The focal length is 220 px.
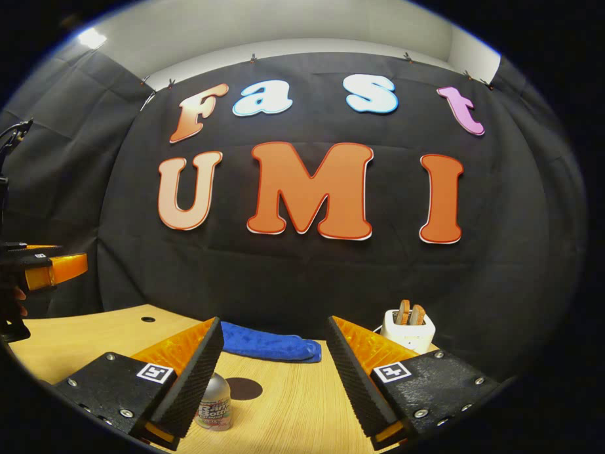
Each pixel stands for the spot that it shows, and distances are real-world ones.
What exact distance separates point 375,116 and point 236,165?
0.49 metres

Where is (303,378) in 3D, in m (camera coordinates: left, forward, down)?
(-0.019, 0.365, 0.394)

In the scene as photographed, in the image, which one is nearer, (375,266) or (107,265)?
(375,266)

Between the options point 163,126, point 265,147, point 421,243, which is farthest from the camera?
point 163,126

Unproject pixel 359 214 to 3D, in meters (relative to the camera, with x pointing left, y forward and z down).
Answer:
(-0.154, 0.550, -0.037)

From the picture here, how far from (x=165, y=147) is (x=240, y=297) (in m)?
0.74

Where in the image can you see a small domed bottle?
[214,401]

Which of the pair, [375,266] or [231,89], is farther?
[231,89]

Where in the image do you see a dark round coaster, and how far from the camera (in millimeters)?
[243,387], 296 millimeters

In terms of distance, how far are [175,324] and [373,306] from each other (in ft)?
2.09

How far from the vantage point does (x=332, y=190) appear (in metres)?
0.57

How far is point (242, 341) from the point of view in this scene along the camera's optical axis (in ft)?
1.52

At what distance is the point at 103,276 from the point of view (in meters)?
0.63

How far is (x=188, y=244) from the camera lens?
63.0 cm

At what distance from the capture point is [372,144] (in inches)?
22.08

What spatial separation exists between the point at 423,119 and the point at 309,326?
85.0 centimetres

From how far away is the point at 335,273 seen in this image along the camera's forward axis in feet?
1.84

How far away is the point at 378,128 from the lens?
56.4 cm

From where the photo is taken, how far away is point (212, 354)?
0.10 metres
